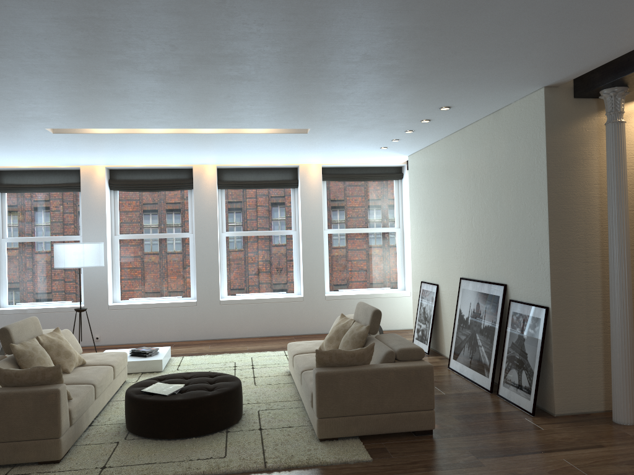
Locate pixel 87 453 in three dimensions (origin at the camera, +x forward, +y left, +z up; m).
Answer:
(4.35, 1.82, -1.71)

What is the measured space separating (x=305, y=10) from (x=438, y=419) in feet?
12.0

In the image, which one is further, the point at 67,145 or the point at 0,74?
the point at 67,145

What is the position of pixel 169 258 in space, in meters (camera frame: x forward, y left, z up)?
(9.69, 2.61, -0.37)

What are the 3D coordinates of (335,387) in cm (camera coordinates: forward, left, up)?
(446, -15, -122)

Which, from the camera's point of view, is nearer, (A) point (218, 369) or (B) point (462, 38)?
(B) point (462, 38)

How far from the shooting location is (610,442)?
4313mm

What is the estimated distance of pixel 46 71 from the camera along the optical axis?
13.7 feet

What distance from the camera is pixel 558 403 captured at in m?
4.98

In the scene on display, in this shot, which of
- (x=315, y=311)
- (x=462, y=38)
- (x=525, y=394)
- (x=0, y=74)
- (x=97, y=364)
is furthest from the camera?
(x=315, y=311)

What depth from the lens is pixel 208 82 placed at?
180 inches

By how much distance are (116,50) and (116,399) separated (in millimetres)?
3742

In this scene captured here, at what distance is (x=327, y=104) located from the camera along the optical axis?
17.8ft

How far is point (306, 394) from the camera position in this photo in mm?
4976

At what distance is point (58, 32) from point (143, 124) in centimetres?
265

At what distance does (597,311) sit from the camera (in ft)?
16.6

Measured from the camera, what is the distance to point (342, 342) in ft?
18.0

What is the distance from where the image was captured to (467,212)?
6.72 m

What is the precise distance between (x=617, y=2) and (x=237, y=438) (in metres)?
4.14

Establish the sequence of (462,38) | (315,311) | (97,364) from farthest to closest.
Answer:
1. (315,311)
2. (97,364)
3. (462,38)

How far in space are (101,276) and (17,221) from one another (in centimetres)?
178

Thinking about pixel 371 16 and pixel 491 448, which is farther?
pixel 491 448

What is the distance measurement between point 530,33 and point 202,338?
7.37 metres
